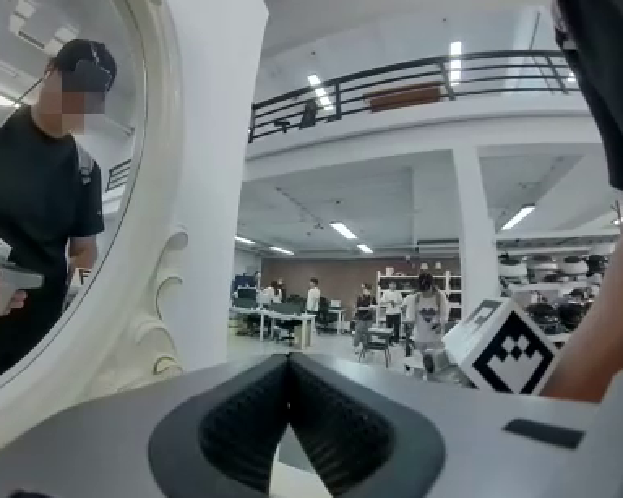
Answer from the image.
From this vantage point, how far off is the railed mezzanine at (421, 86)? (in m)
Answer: Maybe 2.54 m.
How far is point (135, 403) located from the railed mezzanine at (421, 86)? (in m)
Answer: Approximately 3.49 m.
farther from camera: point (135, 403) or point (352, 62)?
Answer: I'd go with point (352, 62).
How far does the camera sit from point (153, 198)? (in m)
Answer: 0.26 m.
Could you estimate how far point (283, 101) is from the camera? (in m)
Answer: I'd say 3.25 m.
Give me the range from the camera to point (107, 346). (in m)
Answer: The depth is 0.20 m.
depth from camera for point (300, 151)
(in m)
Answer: Around 2.73 m.
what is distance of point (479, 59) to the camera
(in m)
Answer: I'd estimate 2.48 m.
